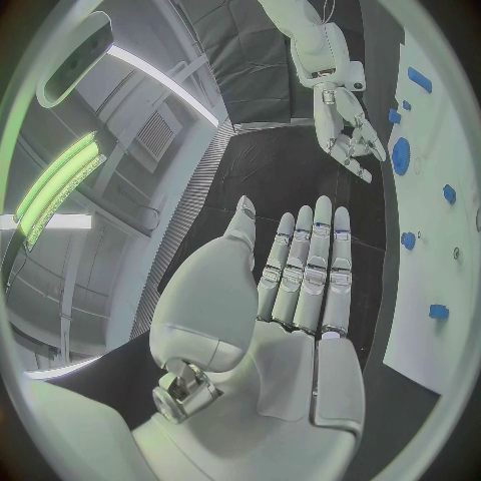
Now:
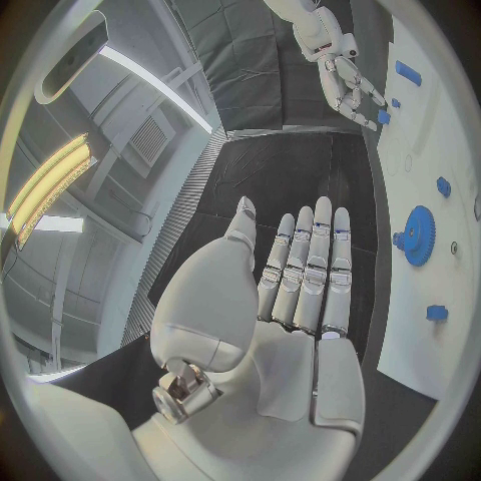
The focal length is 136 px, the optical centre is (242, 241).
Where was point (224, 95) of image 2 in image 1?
[231, 88]
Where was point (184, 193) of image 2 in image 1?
[192, 187]
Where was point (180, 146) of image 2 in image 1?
[187, 140]
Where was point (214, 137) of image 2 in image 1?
[222, 130]
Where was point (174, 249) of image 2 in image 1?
[183, 242]
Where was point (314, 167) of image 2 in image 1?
[322, 162]
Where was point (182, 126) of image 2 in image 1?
[189, 120]
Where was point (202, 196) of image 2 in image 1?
[210, 190]
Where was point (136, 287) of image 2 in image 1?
[145, 280]
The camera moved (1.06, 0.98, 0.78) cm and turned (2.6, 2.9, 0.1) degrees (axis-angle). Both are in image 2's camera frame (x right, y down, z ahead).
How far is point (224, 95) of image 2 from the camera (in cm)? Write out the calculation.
Same point in image 1: (231, 88)
Lens distortion: too large to triangulate
Estimated depth: about 99.2 cm
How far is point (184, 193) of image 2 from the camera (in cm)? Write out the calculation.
Same point in image 1: (192, 187)
Lens distortion: too large to triangulate
Estimated depth: about 160.2 cm
